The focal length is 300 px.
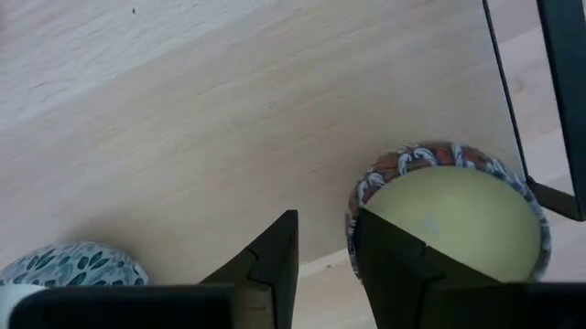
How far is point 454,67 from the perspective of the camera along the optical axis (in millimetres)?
110

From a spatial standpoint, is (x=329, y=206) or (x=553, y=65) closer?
(x=553, y=65)

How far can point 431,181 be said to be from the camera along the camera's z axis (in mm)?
104

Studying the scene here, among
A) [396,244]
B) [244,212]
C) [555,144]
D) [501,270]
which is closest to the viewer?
[396,244]

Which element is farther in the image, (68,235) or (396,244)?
(68,235)

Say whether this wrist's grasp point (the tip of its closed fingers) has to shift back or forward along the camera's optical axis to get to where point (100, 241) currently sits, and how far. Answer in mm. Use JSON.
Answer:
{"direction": "forward", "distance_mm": 23}

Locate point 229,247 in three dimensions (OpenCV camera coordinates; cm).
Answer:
(-2.9, 3.6, 13.2)

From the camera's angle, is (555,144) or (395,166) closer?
(395,166)

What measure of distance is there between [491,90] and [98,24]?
0.149 m

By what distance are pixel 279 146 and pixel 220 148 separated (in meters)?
0.024

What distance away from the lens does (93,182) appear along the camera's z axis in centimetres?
12.5

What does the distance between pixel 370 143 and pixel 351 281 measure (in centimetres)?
23.2

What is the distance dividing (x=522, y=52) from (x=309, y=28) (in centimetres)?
23.5

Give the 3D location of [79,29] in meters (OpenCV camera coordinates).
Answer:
(-0.080, -0.051, 0.109)

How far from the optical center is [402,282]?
0.217ft

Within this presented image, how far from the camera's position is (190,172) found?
12.3cm

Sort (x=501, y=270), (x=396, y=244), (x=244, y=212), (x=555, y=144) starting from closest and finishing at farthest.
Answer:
(x=396, y=244)
(x=501, y=270)
(x=244, y=212)
(x=555, y=144)

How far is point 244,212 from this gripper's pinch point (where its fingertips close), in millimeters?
37

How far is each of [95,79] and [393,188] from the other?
120 mm

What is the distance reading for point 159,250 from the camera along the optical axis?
0.133 meters

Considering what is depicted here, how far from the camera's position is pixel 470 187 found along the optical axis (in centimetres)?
10.2

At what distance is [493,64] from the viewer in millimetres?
109

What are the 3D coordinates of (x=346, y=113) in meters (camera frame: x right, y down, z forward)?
(0.020, -0.021, 0.115)

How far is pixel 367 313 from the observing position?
0.320m

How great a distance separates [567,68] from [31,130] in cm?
19.3

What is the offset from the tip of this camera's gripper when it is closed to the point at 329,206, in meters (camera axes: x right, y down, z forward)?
(0.004, -0.003, 0.016)

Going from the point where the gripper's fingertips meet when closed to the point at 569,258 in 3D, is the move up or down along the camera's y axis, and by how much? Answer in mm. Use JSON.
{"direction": "down", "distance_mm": 73}
